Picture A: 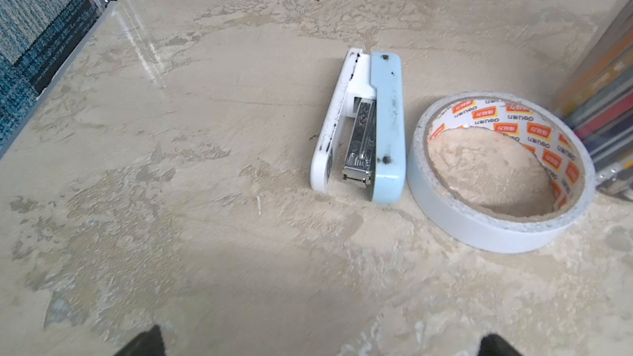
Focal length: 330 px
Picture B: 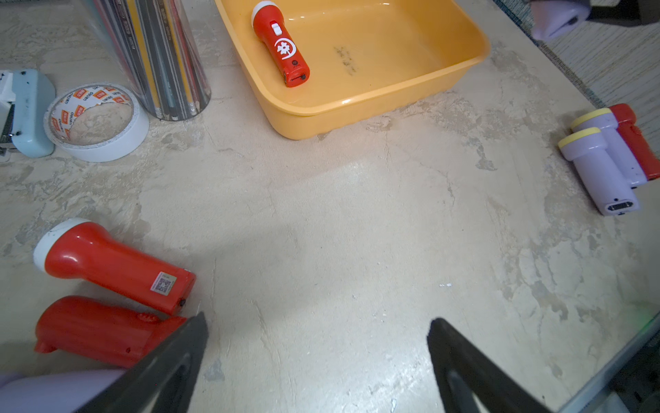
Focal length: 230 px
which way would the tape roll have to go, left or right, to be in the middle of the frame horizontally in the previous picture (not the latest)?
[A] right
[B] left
B
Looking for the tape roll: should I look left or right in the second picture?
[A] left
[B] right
A
